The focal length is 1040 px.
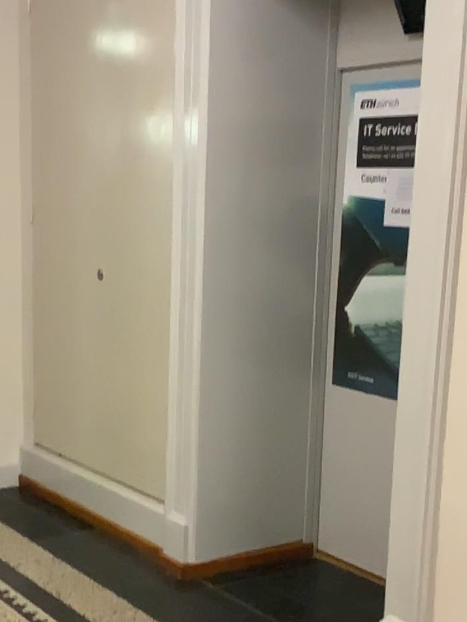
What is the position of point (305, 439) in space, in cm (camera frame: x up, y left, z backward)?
(-54, -30, -439)

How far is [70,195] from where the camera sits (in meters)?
4.69

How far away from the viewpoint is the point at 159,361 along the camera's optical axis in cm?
408

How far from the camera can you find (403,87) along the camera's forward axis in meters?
3.90

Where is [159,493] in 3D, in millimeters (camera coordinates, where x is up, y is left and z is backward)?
(-733, 297, -4129)

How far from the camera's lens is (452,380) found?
2.98 m

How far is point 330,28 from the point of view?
13.6ft

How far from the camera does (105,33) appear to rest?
4353mm

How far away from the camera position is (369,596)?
3879 mm

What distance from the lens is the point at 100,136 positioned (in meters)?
4.43

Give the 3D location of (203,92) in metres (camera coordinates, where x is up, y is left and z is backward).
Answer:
(0.79, 0.11, -3.83)

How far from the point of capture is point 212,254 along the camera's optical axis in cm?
389
